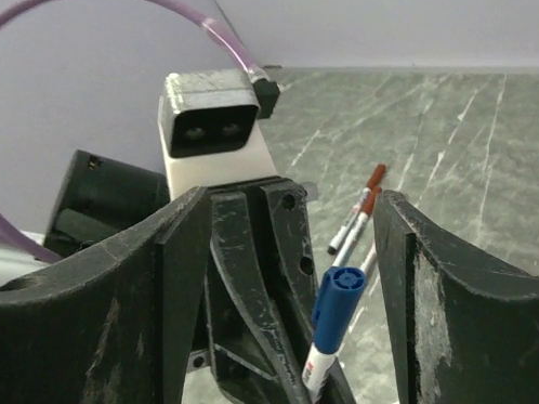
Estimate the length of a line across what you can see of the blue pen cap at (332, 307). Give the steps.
Physical size ≈ 1.4 cm
Edge pixels: (316, 300), (352, 316)
Apparent size = √((352 - 316)² + (316 - 300)²) = 39 px
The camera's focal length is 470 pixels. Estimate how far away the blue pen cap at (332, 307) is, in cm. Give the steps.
Depth = focal length × physical size / apparent size = 470 × 1.4 / 39 = 16.9 cm
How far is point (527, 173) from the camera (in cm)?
52.8
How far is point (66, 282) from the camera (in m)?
0.077
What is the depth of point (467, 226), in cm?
51.4
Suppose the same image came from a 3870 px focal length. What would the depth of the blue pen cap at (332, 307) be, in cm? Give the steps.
Depth = focal length × physical size / apparent size = 3870 × 1.4 / 39 = 138.9 cm
